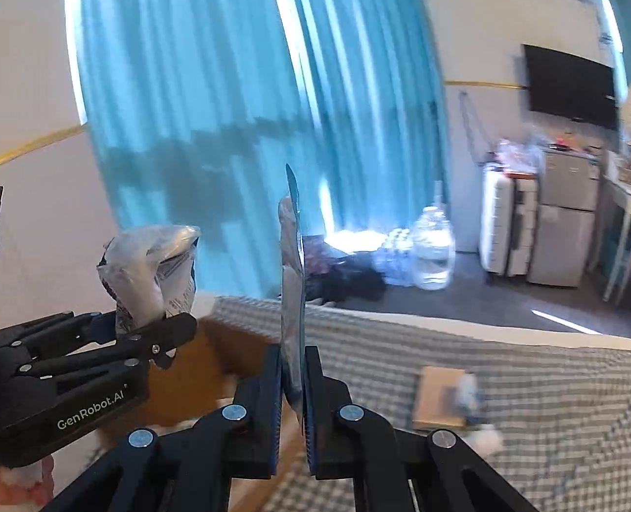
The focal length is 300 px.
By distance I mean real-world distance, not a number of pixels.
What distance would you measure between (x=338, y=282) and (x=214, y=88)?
45.72 inches

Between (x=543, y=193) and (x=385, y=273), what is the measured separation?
3.382ft

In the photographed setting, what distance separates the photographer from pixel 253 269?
1426 millimetres

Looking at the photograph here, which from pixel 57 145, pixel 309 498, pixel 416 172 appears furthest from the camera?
pixel 416 172

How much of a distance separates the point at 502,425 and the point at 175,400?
0.512 meters

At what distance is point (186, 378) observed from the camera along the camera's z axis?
1.407 ft

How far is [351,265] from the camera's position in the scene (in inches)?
71.42

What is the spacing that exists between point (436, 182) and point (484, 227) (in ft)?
1.456

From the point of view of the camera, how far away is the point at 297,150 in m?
1.845

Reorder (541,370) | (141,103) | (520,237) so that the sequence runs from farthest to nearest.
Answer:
(520,237), (141,103), (541,370)

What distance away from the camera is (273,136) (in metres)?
1.628

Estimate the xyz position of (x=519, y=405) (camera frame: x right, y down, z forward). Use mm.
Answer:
(321, 220, 341)

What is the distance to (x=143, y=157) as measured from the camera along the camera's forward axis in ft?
2.784

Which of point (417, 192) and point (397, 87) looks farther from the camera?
point (417, 192)

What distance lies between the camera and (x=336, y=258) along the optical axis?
1917 mm

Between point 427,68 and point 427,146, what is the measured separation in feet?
1.750

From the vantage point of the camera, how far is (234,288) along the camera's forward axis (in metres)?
1.263

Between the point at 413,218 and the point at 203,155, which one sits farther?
the point at 413,218

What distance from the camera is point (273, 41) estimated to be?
1.488 meters

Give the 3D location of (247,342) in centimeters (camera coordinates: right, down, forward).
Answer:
(-10.0, 12.7, 42.3)

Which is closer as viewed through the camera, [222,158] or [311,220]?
[222,158]

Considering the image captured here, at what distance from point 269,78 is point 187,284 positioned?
172.3 centimetres

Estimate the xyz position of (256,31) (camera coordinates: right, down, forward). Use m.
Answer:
(-0.305, -1.301, 1.349)
